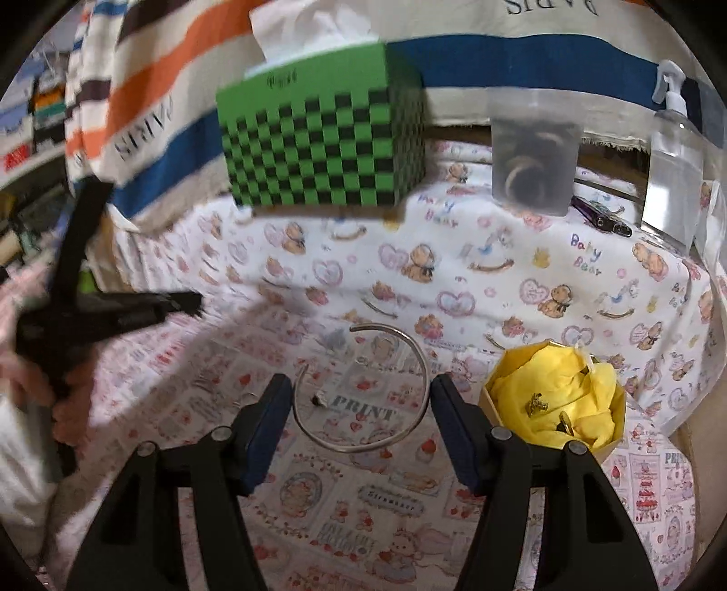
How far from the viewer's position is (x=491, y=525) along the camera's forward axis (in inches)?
1.59

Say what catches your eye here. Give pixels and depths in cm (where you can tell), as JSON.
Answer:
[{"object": "green chequered tissue box", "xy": [318, 146], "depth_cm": 19.2}, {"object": "little ring", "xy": [362, 360]}, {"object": "clear container", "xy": [534, 168]}, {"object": "silver open bangle", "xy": [359, 449]}, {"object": "pump bottle", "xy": [673, 159]}, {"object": "small charm", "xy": [318, 401], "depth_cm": 22.1}]

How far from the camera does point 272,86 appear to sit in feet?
0.55

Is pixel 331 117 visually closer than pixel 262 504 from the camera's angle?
No

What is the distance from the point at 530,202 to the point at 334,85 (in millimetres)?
180

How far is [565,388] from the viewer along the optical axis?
181mm

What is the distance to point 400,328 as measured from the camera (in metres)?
0.29

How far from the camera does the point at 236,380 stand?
9.57 inches

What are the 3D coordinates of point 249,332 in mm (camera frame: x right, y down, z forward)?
(-130, 30, 305)

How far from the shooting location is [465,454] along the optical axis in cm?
7.3

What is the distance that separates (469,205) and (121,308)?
25.6 cm

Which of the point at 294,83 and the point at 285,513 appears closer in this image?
the point at 285,513

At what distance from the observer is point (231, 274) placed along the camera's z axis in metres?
0.36

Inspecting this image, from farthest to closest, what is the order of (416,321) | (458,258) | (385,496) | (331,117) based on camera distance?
(416,321)
(458,258)
(331,117)
(385,496)

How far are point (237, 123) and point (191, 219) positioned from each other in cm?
19.0

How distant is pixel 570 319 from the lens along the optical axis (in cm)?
20.6

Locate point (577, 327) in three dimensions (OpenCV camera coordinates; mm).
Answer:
(204, 20, 205)

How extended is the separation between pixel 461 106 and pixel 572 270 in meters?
0.20
